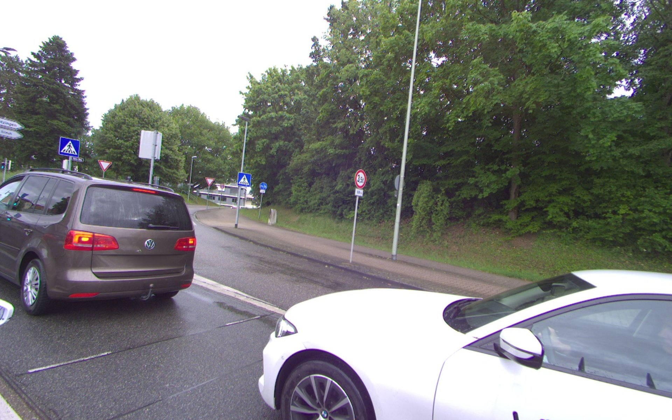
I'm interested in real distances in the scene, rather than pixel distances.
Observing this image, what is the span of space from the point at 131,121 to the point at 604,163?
2176 inches

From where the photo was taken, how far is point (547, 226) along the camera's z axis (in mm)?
15336

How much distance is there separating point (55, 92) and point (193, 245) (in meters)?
58.3

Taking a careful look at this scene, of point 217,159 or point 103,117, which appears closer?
point 103,117

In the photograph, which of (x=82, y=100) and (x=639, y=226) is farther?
(x=82, y=100)

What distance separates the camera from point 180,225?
15.6 ft

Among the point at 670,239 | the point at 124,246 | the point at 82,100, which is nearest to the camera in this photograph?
the point at 124,246

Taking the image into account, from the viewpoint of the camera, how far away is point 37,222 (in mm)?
4002

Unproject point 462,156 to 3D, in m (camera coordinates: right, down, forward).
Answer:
(5.64, -2.72, 15.52)

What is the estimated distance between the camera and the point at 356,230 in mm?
20821

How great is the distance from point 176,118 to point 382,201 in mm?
64016

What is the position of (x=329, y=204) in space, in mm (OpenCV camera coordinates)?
(-618, -1063, 25290)

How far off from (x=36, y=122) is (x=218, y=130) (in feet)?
110

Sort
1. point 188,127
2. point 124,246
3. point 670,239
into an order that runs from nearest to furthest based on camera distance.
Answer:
point 124,246
point 670,239
point 188,127

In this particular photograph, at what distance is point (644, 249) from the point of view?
12120mm

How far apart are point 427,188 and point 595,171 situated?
7.26 m

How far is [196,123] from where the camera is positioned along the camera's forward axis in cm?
7244

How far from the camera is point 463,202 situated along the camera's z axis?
19410 mm

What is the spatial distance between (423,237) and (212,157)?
208ft

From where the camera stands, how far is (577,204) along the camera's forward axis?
47.8 ft

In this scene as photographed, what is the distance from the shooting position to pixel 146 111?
5222cm

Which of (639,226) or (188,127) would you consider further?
(188,127)

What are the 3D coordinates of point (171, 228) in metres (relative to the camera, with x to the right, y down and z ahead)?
(-2.13, 0.11, 4.43)
